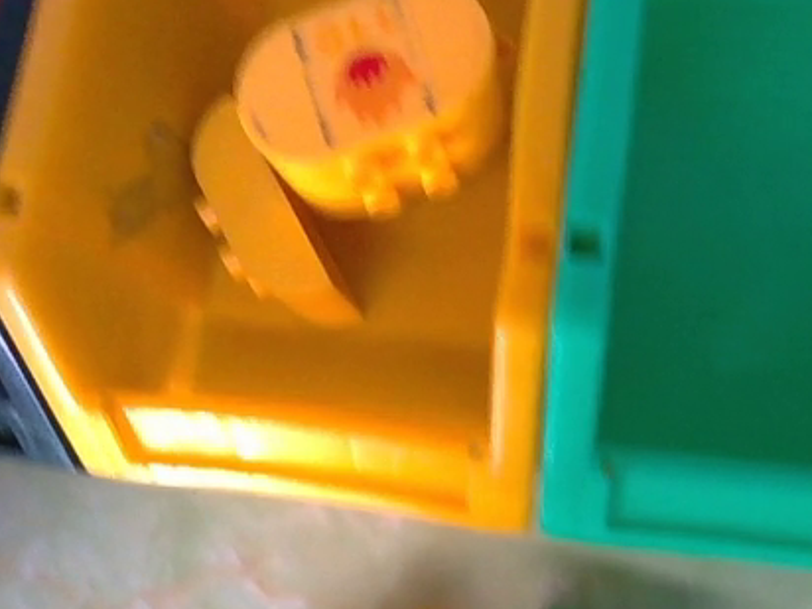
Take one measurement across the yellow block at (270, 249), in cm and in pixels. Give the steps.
True span ≈ 6.0 cm
Edge pixels: (197, 130), (314, 321)
Span in pixels = sqrt((314 - 197)^2 + (321 - 130)^2) = 224 px
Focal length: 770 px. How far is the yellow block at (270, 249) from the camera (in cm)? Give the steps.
Distance from the camera = focal length * true span / span in pixels = 770 * 6.0 / 224 = 20.6 cm
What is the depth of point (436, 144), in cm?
18.5
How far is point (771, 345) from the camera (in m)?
0.215
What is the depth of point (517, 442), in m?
0.168
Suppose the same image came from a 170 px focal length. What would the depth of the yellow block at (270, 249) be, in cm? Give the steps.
Distance from the camera = focal length * true span / span in pixels = 170 * 6.0 / 224 = 4.6 cm
